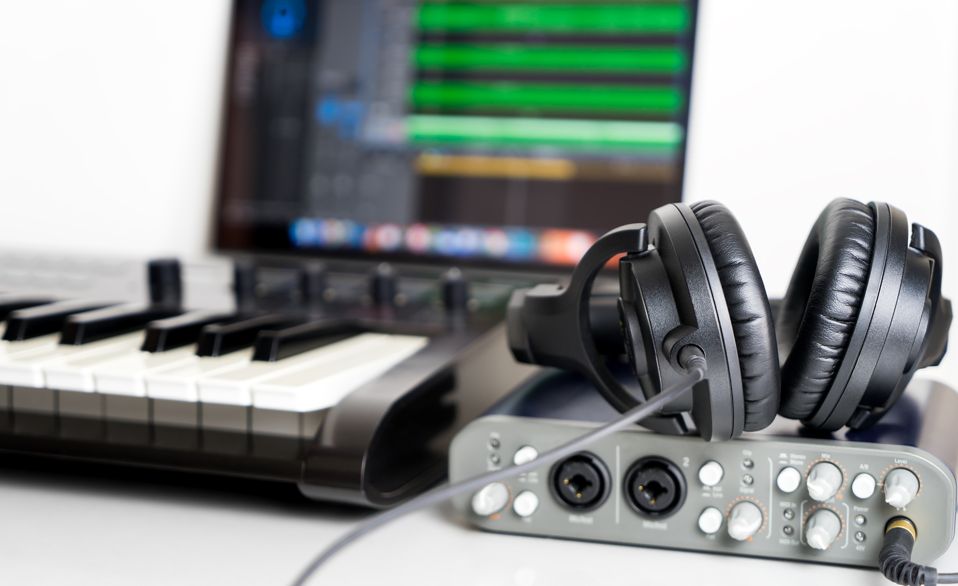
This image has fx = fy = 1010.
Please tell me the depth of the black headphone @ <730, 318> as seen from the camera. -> 395 millimetres
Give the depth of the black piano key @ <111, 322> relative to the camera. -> 558 millimetres
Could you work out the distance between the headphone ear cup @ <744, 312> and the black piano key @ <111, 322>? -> 347 millimetres
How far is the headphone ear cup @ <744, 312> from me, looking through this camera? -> 393 millimetres
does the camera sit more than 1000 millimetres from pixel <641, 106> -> no
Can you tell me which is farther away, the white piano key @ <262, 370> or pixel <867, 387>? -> the white piano key @ <262, 370>
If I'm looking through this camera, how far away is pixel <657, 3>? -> 816 millimetres
